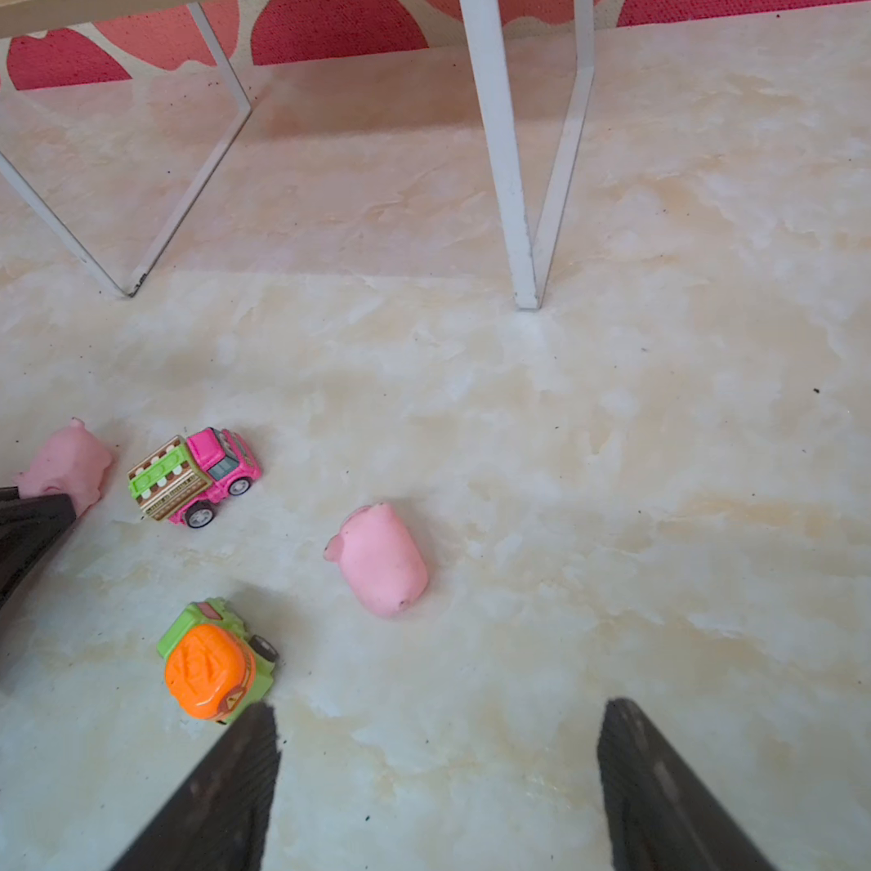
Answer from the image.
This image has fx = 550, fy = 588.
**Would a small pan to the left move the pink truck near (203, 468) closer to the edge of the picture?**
no

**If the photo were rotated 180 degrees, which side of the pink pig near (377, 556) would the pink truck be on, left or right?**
right

